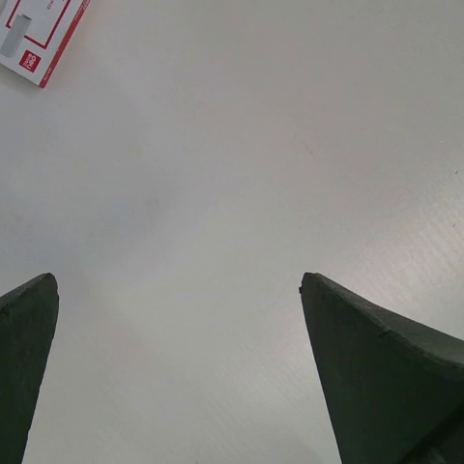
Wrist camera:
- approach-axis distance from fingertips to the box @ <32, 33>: 164 millimetres
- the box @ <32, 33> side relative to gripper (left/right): left
